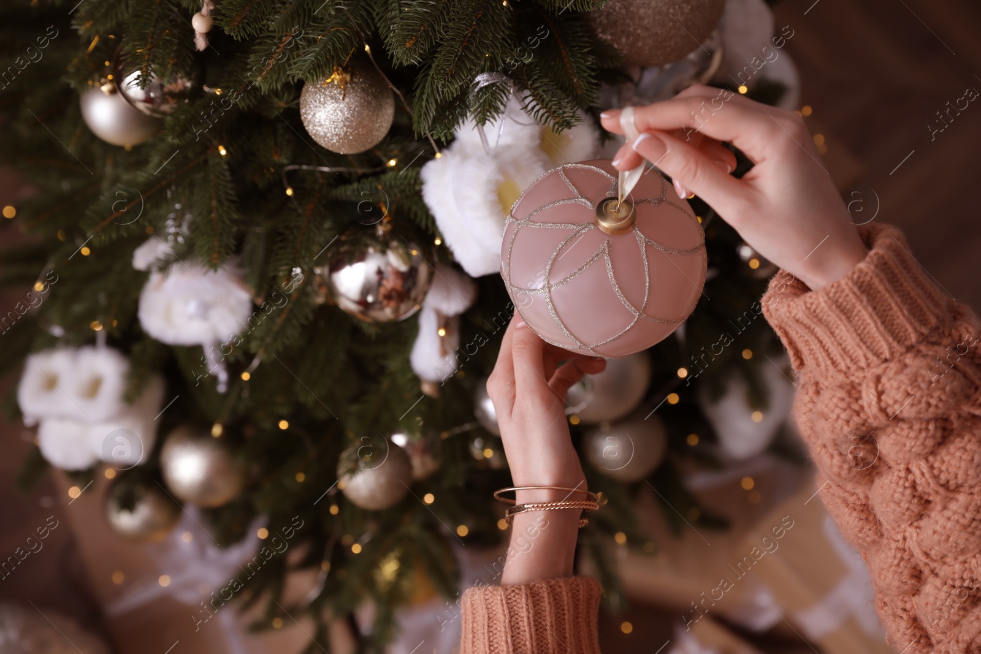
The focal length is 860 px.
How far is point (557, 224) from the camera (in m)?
0.426
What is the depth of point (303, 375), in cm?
66.6
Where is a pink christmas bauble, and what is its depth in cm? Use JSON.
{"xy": [603, 259], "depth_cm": 42.1}
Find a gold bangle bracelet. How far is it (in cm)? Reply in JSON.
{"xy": [518, 488], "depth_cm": 50.6}
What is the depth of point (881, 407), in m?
0.414
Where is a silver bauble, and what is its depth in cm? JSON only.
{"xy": [379, 279], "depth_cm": 57.0}
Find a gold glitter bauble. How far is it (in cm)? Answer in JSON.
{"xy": [348, 109], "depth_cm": 51.3}
